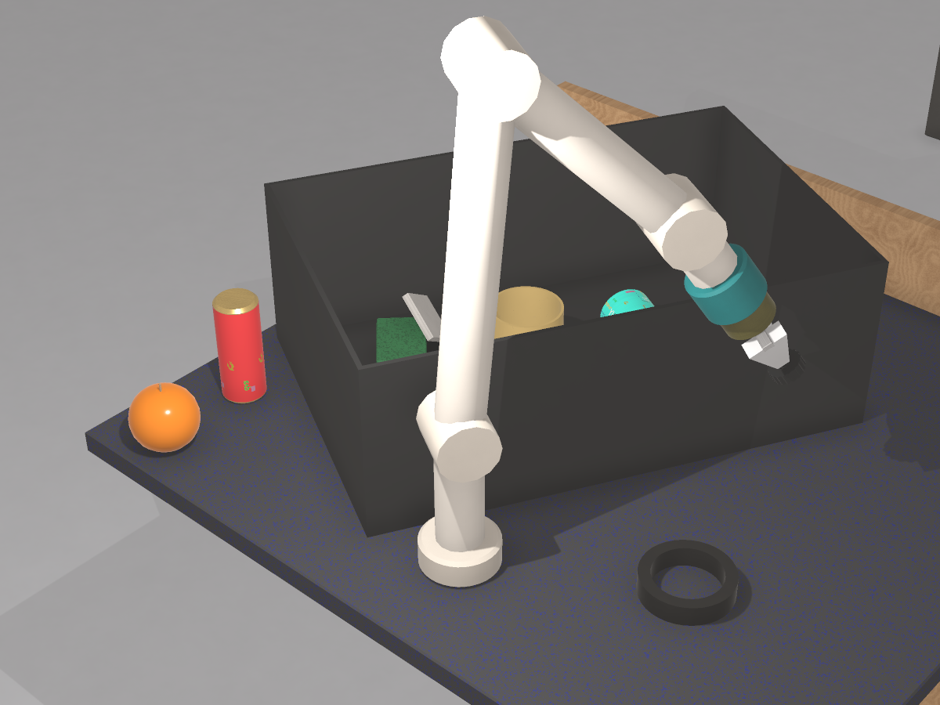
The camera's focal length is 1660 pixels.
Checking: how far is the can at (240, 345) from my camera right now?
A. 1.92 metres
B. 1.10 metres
A. 1.92 metres
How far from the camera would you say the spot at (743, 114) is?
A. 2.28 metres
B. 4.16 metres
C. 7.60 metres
B. 4.16 metres
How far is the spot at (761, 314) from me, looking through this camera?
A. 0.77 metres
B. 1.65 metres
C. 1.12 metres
B. 1.65 metres
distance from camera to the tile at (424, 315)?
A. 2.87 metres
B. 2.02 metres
B. 2.02 metres
